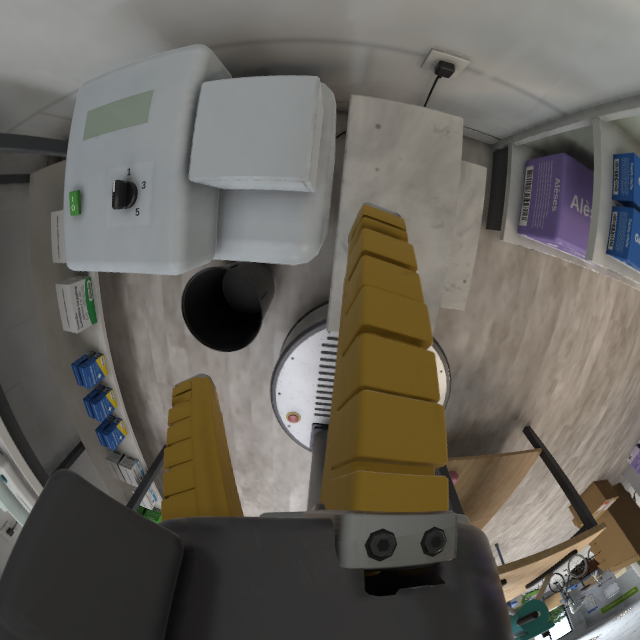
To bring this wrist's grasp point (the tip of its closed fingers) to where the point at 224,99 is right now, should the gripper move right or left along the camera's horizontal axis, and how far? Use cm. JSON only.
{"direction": "left", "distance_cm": 9.9}

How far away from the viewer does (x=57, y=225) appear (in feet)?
1.90

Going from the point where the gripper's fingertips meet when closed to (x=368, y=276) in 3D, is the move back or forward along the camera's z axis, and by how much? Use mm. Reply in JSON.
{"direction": "back", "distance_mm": 74}

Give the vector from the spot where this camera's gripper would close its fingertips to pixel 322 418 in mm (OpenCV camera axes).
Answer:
(8, 288, 709)

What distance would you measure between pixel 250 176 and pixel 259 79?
0.11 m

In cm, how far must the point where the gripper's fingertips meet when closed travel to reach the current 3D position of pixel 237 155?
22.7

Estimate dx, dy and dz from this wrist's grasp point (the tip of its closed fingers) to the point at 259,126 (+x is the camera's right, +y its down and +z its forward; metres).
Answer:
(-0.060, -0.214, 0.090)

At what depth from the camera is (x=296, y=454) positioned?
123.9 centimetres

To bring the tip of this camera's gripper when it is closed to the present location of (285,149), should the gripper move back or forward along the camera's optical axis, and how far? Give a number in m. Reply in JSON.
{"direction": "forward", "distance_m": 0.099}

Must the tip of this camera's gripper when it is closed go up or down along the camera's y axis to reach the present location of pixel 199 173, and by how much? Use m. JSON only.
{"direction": "up", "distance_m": 0.174}

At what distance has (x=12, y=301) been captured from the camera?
0.70 meters

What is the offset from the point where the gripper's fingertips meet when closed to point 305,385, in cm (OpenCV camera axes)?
(-4.2, 17.0, 66.9)

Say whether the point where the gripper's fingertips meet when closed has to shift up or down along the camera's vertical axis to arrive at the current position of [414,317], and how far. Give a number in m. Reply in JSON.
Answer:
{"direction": "up", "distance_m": 0.022}

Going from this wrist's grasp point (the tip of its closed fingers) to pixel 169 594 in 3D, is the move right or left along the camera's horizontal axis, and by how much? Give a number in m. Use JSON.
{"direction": "left", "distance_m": 0.020}

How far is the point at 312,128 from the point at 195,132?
0.12m

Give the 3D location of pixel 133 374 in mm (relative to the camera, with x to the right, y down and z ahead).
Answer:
(-901, 263, 1139)

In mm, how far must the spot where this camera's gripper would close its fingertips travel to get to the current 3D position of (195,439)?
70

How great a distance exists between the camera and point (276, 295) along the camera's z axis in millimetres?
977

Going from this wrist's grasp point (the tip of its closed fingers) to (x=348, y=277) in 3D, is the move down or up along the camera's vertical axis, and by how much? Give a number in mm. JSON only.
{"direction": "up", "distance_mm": 34}
